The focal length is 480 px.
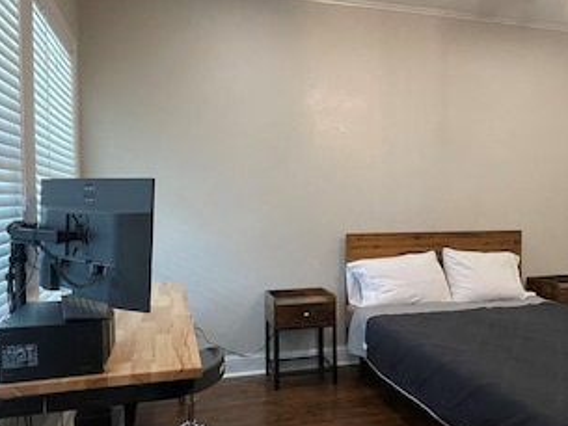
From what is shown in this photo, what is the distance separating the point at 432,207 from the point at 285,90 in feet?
5.05

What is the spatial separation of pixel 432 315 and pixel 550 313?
775 mm

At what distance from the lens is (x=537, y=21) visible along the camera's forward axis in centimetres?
405

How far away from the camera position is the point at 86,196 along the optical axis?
149 cm

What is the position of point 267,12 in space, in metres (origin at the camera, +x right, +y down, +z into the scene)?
(-0.11, -1.48, 3.62)

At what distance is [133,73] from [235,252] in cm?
144

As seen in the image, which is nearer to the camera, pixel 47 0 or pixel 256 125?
pixel 47 0

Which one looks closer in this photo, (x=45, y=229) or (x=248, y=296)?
(x=45, y=229)

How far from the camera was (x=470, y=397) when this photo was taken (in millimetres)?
2070

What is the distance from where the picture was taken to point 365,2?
373 centimetres

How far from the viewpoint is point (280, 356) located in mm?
3595

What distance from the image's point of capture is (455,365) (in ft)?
7.43

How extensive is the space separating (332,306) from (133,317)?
1.58 meters

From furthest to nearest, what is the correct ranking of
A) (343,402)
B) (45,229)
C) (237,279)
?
(237,279) > (343,402) > (45,229)

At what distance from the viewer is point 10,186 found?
1952 mm

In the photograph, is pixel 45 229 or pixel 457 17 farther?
pixel 457 17

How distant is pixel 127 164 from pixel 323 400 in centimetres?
208

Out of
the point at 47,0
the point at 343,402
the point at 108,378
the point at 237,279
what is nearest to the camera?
the point at 108,378

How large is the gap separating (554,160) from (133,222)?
407 centimetres

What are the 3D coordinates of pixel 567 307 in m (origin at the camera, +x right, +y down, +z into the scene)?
(1.95, 0.66, 3.22)

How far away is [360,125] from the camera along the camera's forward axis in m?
3.80

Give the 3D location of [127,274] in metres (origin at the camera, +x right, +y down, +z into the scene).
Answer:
(-0.43, 0.17, 1.35)

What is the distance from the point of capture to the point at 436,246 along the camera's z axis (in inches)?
153
